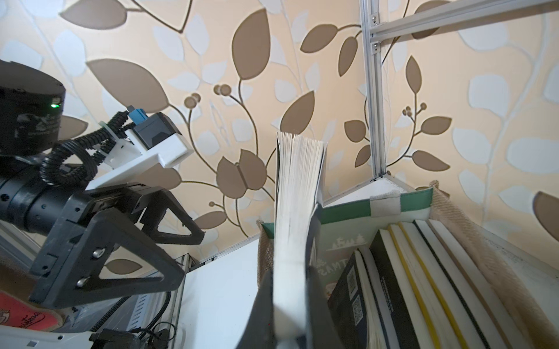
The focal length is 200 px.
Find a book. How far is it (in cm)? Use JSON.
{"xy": [288, 264], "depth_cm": 8.3}
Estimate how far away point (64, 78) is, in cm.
42.0
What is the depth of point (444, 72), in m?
0.419
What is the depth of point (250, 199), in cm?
65.6
